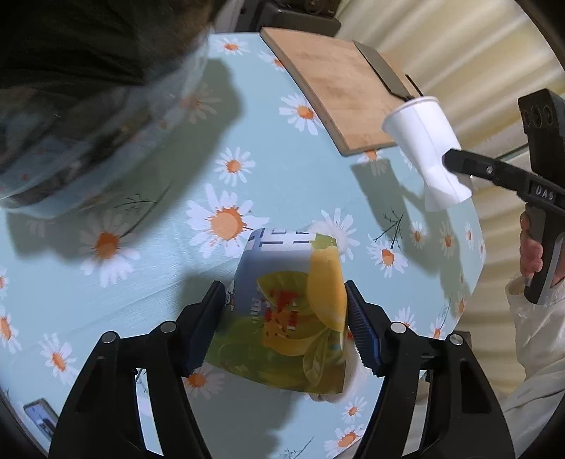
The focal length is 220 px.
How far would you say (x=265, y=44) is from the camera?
9.39 inches

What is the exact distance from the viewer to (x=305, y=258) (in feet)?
0.313

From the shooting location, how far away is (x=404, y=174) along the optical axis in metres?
0.273

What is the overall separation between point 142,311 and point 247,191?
13.1 cm

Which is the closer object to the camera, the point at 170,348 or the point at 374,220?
the point at 170,348

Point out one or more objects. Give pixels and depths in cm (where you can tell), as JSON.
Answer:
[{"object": "daisy tablecloth", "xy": [159, 282], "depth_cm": 14.2}, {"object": "phone", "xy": [41, 418]}, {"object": "colourful drink carton", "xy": [283, 311], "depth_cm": 9.2}]

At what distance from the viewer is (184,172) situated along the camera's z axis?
16.6cm

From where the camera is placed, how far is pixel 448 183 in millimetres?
133

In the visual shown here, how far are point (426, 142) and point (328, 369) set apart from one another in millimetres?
168

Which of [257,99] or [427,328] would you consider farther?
[427,328]

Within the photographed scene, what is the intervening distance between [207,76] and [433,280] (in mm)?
400

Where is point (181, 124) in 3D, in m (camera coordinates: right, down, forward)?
(-0.095, -0.100, 0.172)

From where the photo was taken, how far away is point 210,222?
0.545 ft

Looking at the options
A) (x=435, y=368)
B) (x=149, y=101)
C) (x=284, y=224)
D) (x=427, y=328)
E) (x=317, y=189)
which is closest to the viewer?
(x=435, y=368)

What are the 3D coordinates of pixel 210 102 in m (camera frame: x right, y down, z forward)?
(-0.073, -0.132, 0.188)

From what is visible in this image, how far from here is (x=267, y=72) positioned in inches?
8.80

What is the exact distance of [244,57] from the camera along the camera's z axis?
8.60 inches

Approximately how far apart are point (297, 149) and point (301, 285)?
16.0 centimetres
